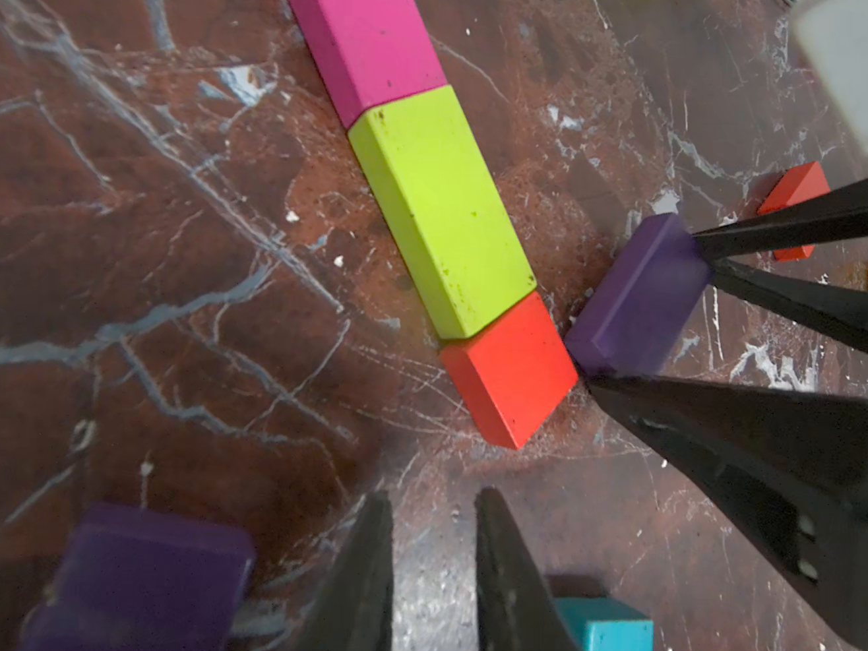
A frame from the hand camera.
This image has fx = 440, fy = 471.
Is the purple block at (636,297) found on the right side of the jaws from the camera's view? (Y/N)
Y.

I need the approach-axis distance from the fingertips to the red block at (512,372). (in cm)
About 3.2 cm along the axis.

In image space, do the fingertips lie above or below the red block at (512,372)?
In the photo, the fingertips are below the red block at (512,372).

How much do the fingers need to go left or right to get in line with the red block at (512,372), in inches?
Something like 0.8 in right.

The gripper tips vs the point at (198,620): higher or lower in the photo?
The gripper tips are higher in the photo.

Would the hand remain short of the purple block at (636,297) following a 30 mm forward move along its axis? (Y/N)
Y.

